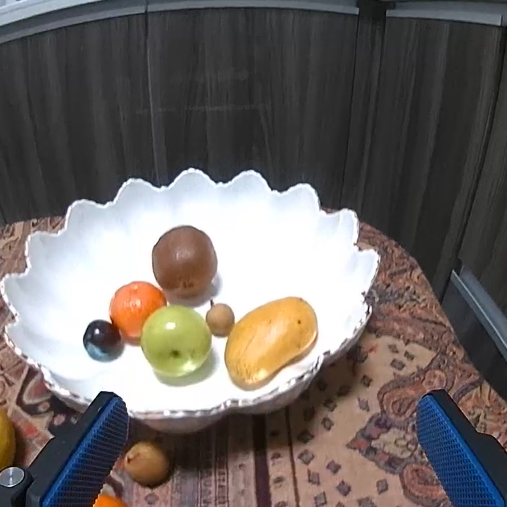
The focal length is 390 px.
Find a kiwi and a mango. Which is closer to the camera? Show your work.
Kiwi: pixel (182, 256), depth ≈ 30.3 cm
Mango: pixel (277, 333), depth ≈ 25.1 cm
Depths: 25.1 < 30.3
Answer: mango
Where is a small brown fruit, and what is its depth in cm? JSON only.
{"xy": [147, 464], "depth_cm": 19.5}
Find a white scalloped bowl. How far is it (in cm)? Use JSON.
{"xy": [277, 244], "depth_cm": 36.2}
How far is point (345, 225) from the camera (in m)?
0.317
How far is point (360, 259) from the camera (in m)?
0.283
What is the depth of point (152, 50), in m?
0.607
